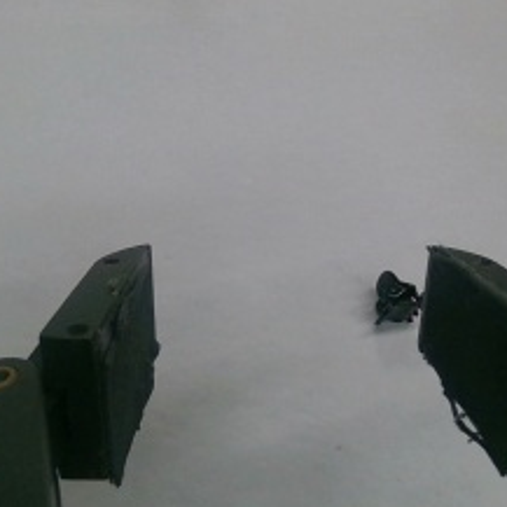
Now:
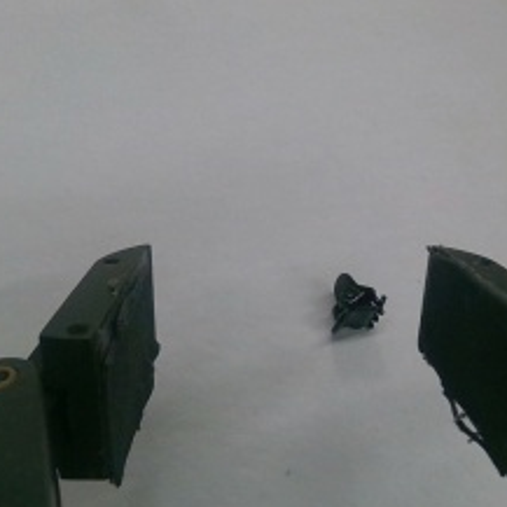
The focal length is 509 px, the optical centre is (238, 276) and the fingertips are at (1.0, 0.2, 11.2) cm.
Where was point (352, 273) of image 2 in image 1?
[393, 271]
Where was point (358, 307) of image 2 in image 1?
[400, 302]
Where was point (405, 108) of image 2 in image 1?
[427, 120]
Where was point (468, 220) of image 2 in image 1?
[490, 226]
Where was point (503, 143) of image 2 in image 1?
out of view
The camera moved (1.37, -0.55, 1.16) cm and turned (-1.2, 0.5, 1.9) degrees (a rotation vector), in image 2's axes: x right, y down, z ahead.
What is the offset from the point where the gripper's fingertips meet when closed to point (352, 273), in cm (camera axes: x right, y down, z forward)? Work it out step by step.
In image 1: (393, 271)
Lens distortion: small
Corrected for the turn = (393, 271) rotated by (1.2, -0.5, -1.9) degrees = (388, 255)
Shift in x = 388 − 352 = 36 px
Pixels from centre = 388 − 238 = 150 px
Depth = (focal length × move right − pixels from centre × move ahead) ÷ shift = (509 × 1.37 − 150 × 1.16) ÷ 36 = (697.33 − 174) ÷ 36 = 523.33 ÷ 36 = 14.5 cm
Right of the camera = (x − centre x) × depth ÷ focal length = (352 − 238) × 14.5 ÷ 509 = 3.2 cm
Down from the camera = (y − centre y) × depth ÷ focal length = (273 − 276) × 14.5 ÷ 509 = -0.1 cm
Offset = (right, down, depth) − fingertips = (3.2, -0.1, 14.5) − (1.0, 0.2, 11.2) = (2.2, -0.3, 3.3) cm
If I closed now, would that point be between the fingertips? no
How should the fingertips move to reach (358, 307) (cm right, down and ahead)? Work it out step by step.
In image 1: (400, 302)
Lens distortion: small
Corrected for the turn = (400, 302) rotated by (1.2, -0.5, -1.9) degrees = (396, 286)
Shift in x = 396 − 358 = 38 px
Pixels from centre = 396 − 238 = 158 px
Depth = (focal length × move right − pixels from centre × move ahead) ÷ shift = (509 × 1.37 − 158 × 1.16) ÷ 38 = (697.33 − 183.28) ÷ 38 = 514.05 ÷ 38 = 13.5 cm
Right of the camera = (x − centre x) × depth ÷ focal length = (358 − 238) × 13.5 ÷ 509 = 3.2 cm
Down from the camera = (y − centre y) × depth ÷ focal length = (307 − 276) × 13.5 ÷ 509 = 0.8 cm
Offset = (right, down, depth) − fingertips = (3.2, 0.8, 13.5) − (1.0, 0.2, 11.2) = (2.2, 0.6, 2.3) cm
If I closed now, would that point be between the fingertips? no
